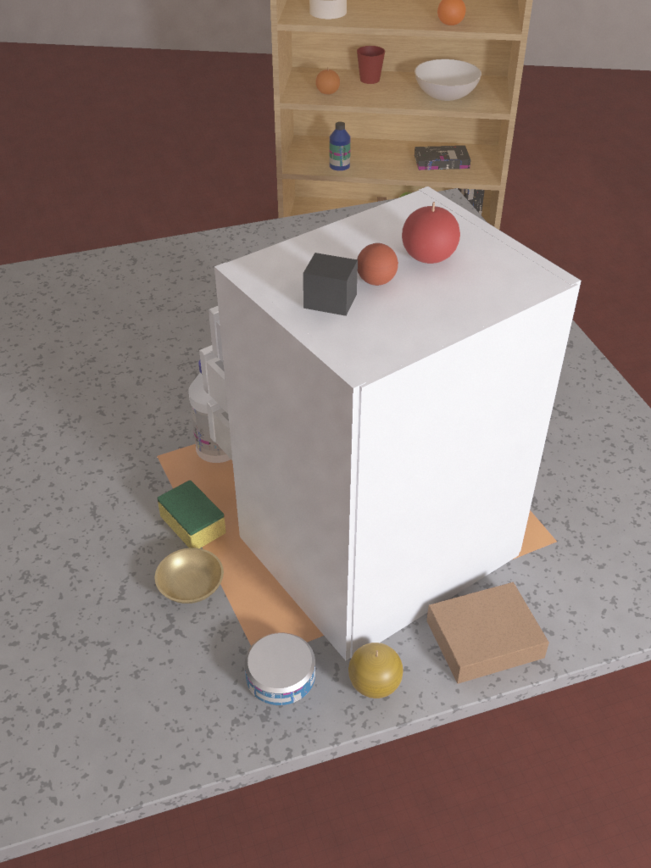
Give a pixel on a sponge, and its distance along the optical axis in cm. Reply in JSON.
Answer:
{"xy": [191, 514], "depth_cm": 128.5}

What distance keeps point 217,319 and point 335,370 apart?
0.295m

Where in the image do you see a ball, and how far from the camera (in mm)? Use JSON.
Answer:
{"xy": [377, 264], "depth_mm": 949}

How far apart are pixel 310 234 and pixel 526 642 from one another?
55.3 cm

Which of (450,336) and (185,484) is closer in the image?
(450,336)

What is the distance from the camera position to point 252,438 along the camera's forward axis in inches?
44.05

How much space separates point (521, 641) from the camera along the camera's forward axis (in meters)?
1.142

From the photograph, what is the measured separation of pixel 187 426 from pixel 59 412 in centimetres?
21.1

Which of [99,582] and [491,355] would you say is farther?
[99,582]

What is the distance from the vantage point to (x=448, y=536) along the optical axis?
1131mm

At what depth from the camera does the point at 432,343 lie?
0.909m

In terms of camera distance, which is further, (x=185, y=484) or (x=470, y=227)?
(x=185, y=484)

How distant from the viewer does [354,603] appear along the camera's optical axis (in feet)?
3.559

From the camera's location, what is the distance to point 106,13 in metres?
4.134

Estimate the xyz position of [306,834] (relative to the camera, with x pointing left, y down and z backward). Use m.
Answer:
(0.033, 0.697, -1.631)

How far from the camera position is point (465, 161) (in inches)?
113.34

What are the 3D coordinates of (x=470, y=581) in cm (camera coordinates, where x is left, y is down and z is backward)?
(-19.3, 19.5, -124.1)

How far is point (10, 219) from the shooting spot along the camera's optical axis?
123.52 inches

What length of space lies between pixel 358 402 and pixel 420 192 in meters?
0.368
